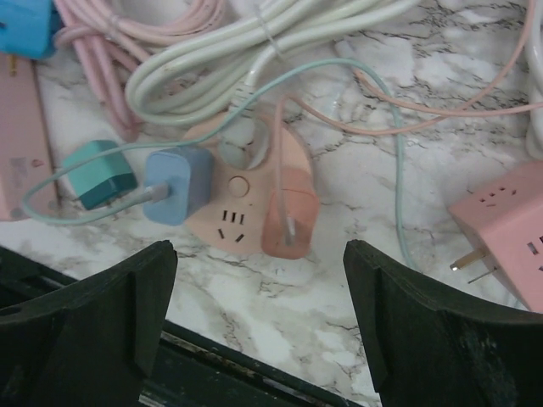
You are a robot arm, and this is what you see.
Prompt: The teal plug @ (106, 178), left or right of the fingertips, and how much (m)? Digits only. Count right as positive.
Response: -0.121

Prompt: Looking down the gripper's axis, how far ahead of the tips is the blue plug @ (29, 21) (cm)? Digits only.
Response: 15.2

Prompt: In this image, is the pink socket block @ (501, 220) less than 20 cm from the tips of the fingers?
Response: yes

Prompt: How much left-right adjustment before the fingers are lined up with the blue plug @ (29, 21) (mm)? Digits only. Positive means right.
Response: -153

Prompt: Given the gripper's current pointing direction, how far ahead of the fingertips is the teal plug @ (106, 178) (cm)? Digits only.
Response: 9.9

